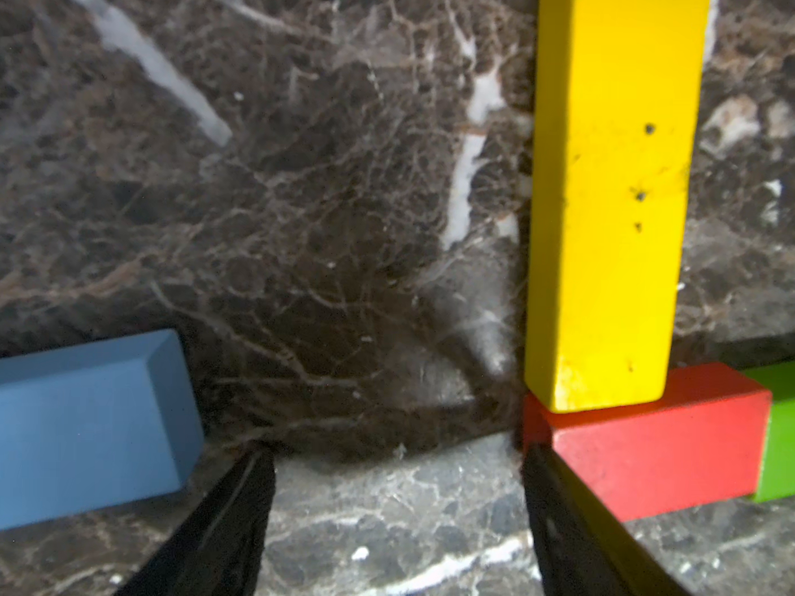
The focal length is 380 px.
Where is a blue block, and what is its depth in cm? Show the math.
Position in the image: (18, 441)
Edges: (1, 359), (37, 522)
Span in pixels = √((37 − 1)² + (522 − 359)²) = 167 px
Physical span ≈ 3.1 cm
Distance = focal length × physical span / span in pixels = 380 × 3.1 / 167 = 7.1 cm
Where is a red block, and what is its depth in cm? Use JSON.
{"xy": [657, 441], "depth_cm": 9.3}
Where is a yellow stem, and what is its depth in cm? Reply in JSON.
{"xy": [611, 182], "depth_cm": 7.8}
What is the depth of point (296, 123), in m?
0.081
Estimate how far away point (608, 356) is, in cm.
8.7
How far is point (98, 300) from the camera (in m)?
0.082
